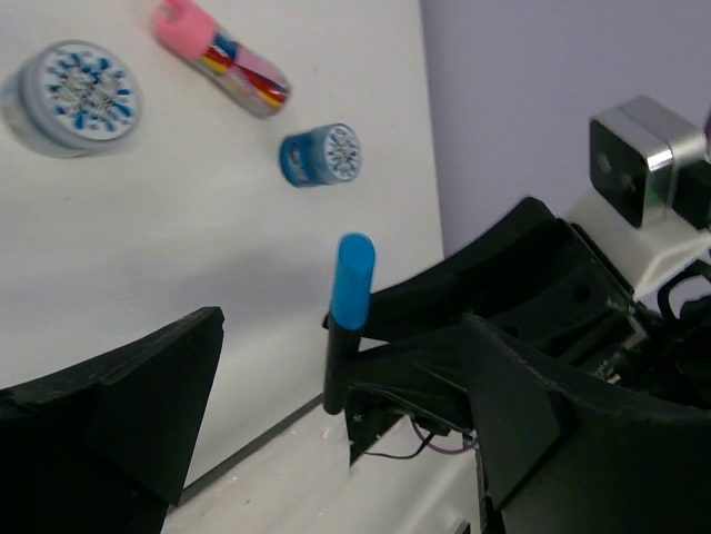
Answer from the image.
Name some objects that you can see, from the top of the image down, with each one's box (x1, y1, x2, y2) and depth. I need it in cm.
1. pink capped bottle: [153, 0, 292, 118], 35.9 cm
2. round white container: [0, 41, 141, 158], 26.8 cm
3. small blue jar: [280, 123, 362, 188], 45.4 cm

